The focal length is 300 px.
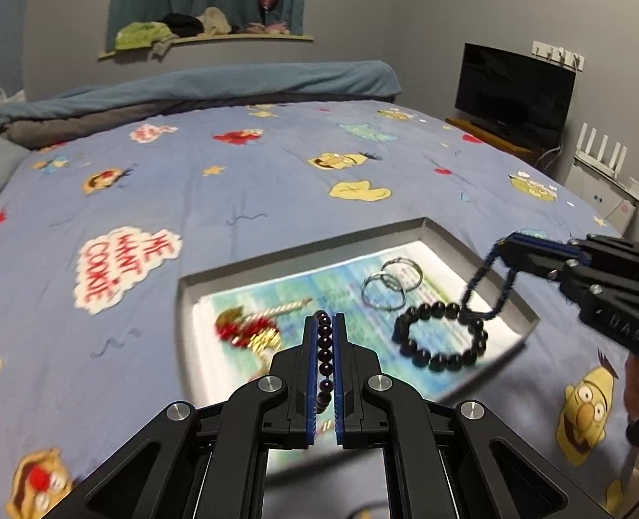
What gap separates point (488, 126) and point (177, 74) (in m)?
1.57

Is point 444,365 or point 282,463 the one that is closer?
point 282,463

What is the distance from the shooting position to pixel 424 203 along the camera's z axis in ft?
1.46

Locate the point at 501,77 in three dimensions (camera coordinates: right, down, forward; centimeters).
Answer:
(96.4, -96.0, 113.9)

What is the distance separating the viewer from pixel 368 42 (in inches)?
79.83

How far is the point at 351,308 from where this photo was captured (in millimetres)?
279

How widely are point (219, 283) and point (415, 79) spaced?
229.0cm

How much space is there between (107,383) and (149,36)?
7.027 feet

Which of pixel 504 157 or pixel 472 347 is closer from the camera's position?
pixel 472 347

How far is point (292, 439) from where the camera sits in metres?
0.07

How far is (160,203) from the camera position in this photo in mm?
417

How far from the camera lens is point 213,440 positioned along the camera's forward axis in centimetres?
6.5

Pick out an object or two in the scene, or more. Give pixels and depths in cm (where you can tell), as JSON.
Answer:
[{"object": "tray", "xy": [307, 258], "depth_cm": 30.8}, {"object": "black bead bracelet", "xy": [442, 335]}, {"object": "dark red bead bracelet", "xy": [325, 349]}]

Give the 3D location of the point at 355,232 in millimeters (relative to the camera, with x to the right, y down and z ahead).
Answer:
(39, -29, 319)

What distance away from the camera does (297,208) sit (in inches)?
16.41

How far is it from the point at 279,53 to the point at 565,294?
2.38 m

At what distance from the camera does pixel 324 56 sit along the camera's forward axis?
1992 mm

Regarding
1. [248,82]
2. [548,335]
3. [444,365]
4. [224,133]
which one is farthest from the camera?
[248,82]
